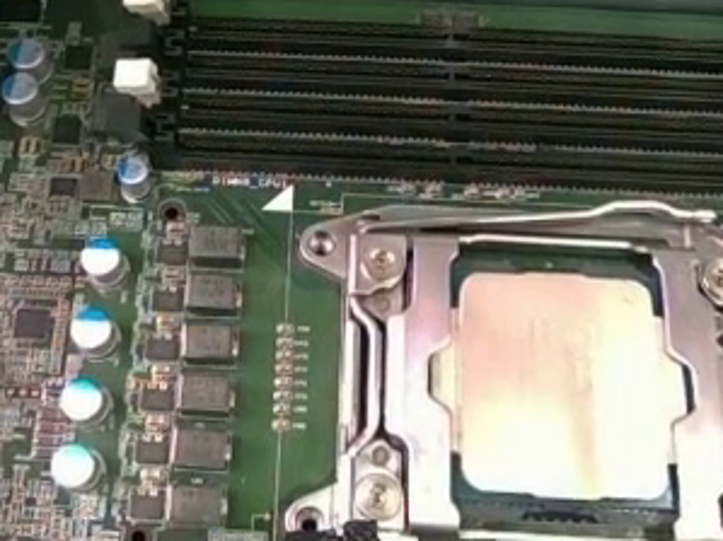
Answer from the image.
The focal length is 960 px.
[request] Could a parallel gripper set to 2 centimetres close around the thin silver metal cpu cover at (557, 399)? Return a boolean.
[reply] false
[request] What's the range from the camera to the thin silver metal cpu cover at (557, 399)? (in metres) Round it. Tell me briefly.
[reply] Measured from the camera, the thin silver metal cpu cover at (557, 399) is 0.18 metres away.
